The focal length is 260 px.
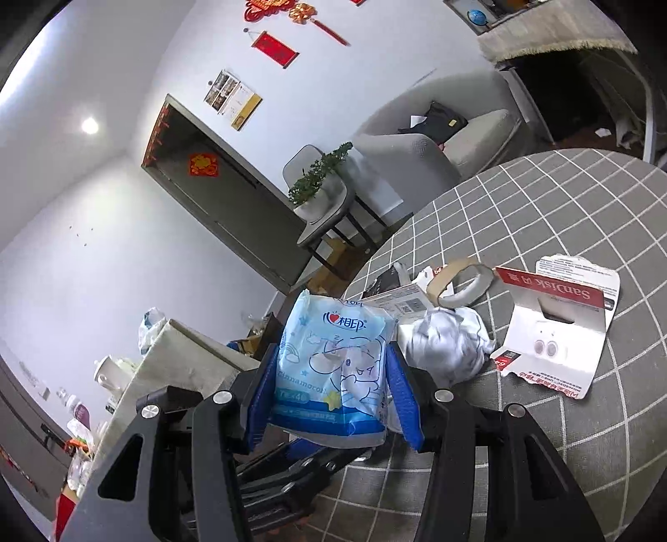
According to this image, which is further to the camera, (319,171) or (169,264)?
(169,264)

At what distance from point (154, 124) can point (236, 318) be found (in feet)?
6.440

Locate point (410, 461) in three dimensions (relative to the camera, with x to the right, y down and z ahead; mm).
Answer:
(53, 125, 139)

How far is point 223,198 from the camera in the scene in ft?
7.818

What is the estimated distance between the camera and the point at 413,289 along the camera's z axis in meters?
0.195

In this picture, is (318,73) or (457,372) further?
(318,73)

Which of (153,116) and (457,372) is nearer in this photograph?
(457,372)

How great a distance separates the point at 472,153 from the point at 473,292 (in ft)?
2.711

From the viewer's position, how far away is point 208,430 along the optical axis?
0.188ft

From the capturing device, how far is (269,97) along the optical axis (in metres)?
1.336

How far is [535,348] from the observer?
0.402 feet

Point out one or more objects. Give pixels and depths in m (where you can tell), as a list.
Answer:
- calendar [233, 97]: 1.355 m
- dark door [224, 195]: 2.397 m
- little red scroll [277, 47]
- red knot decoration [291, 12]

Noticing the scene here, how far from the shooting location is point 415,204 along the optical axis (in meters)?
1.113

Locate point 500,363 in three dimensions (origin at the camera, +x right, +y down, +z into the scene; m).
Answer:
(0.104, 0.051, 0.129)

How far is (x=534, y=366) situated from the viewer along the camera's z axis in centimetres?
11.3

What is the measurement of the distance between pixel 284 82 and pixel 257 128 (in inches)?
15.21

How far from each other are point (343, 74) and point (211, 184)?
5.852 feet

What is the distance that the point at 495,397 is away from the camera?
0.128m
